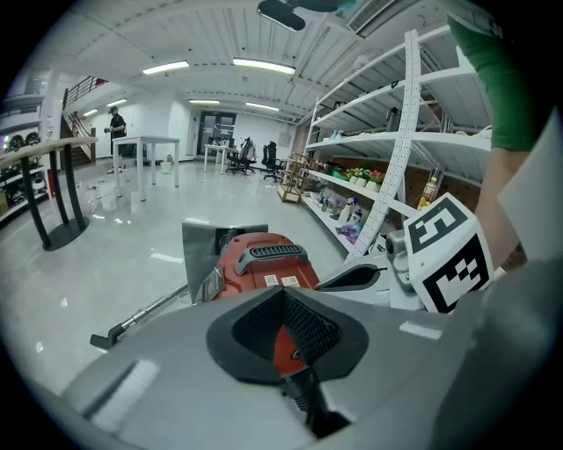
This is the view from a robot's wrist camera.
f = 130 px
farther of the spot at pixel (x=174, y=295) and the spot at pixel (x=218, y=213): spot at pixel (x=218, y=213)
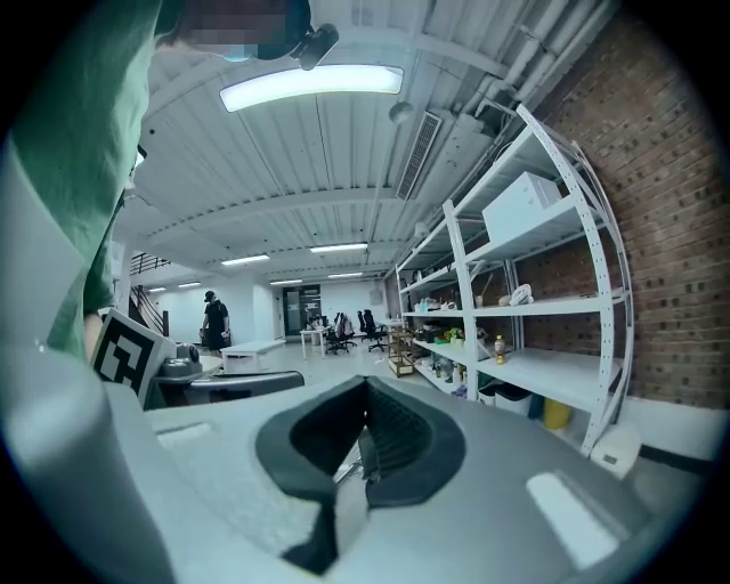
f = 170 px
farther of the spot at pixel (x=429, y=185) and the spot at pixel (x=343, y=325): spot at pixel (x=343, y=325)
